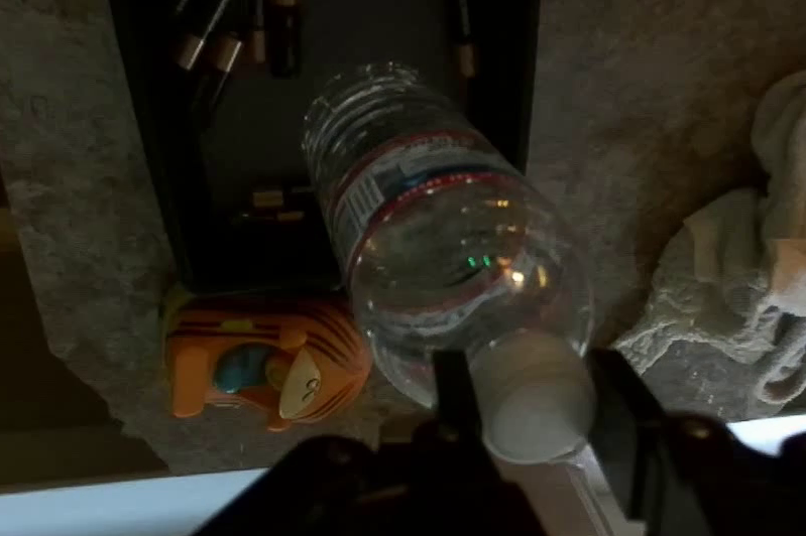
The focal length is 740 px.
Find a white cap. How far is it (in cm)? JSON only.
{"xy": [539, 412], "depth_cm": 16.0}
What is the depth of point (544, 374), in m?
0.160
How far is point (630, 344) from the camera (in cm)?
49.9
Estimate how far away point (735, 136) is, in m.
0.427
